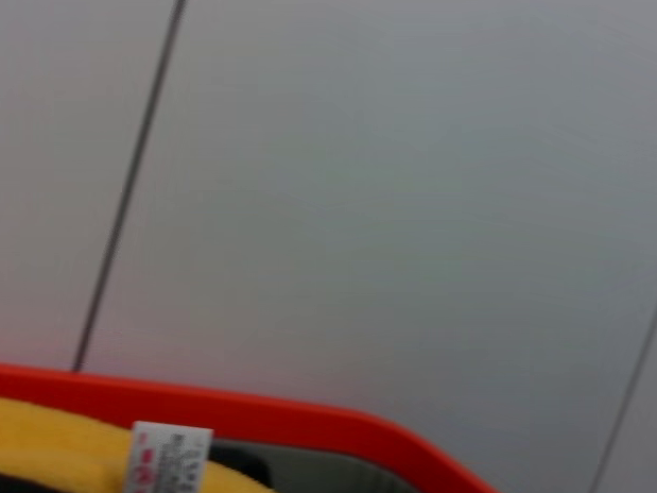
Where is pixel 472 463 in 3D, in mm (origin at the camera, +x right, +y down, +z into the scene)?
(97, 147, 441)

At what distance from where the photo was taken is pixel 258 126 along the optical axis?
32.2cm

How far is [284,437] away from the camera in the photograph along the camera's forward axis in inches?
14.02

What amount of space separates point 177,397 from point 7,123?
15.0 centimetres

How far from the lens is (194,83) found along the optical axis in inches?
11.95

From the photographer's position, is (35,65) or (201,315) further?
(201,315)

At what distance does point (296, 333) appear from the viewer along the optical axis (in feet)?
1.175

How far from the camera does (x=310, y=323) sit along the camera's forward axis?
0.361 meters

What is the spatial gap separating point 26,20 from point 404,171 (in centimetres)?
20.0

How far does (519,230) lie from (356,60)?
15.4 cm

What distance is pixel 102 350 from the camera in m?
0.314

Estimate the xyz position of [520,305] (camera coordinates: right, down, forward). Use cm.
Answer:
(12.4, 3.8, 42.3)

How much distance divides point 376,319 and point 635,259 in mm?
202

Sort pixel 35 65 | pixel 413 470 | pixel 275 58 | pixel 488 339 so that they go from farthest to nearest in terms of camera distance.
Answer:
pixel 488 339 > pixel 413 470 > pixel 275 58 > pixel 35 65

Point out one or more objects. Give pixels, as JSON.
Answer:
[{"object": "yellow-backed towel", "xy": [61, 451]}]

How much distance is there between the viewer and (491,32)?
36.9cm

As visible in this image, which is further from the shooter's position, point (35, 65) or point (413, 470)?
point (413, 470)

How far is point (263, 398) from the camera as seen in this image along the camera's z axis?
0.349 m
